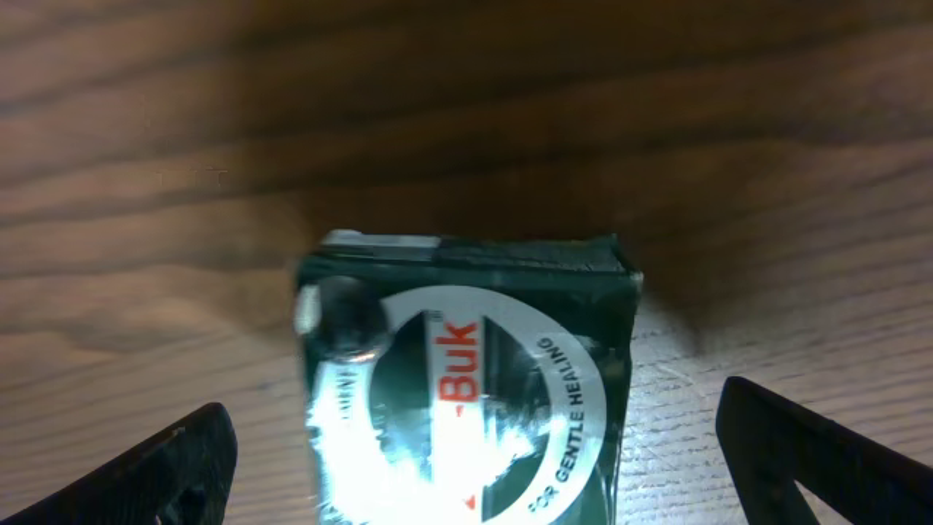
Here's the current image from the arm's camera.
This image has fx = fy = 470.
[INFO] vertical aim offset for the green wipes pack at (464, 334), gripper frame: 2.5 centimetres up
